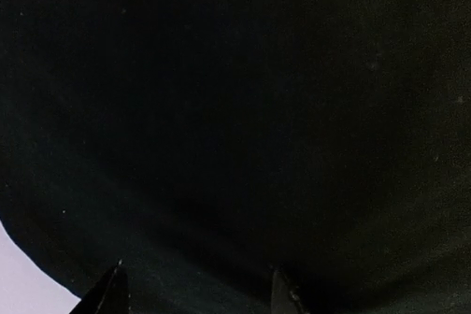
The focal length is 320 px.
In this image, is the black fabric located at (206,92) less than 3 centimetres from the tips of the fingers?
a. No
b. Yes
a
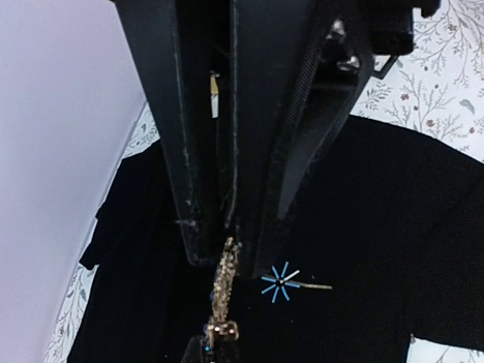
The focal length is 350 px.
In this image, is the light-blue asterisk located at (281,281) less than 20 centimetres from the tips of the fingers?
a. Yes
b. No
b
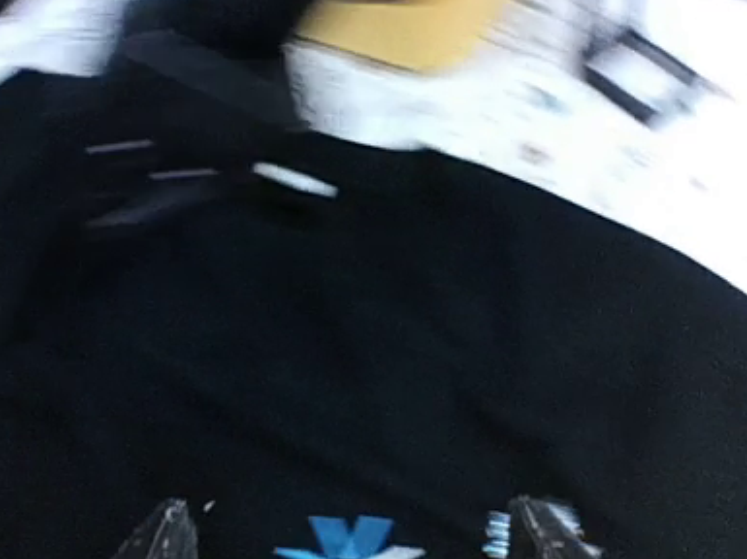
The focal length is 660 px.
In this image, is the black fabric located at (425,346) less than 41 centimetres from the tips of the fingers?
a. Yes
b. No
a
